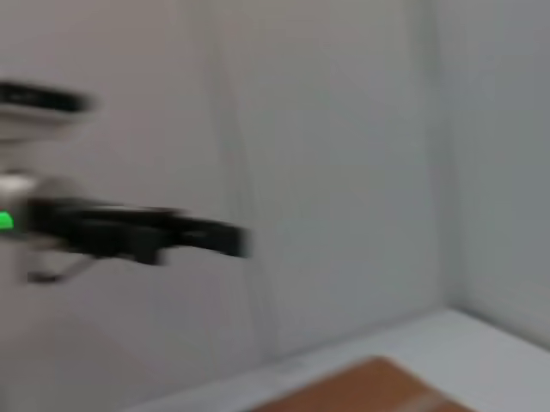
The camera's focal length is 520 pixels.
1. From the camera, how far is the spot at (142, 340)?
approximately 738mm
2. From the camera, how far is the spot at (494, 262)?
approximately 851mm
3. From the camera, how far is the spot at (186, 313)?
approximately 757mm
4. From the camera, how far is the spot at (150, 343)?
approximately 743mm
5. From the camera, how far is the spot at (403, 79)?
approximately 867mm
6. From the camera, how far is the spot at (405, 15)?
approximately 847mm
